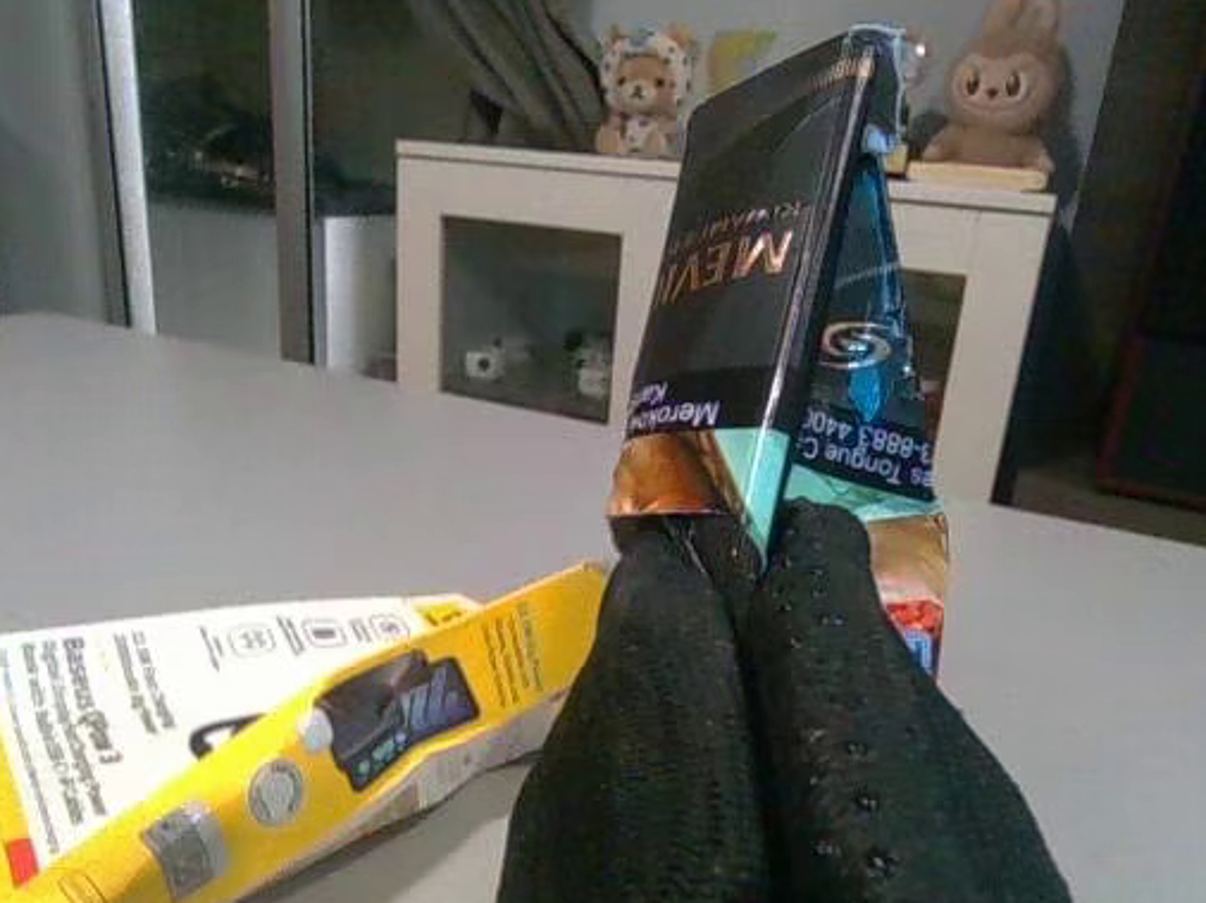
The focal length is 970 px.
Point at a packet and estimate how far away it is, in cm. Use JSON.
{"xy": [773, 375], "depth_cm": 10.8}
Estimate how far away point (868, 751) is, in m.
0.063
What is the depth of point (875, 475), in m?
0.120
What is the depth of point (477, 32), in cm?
143.7
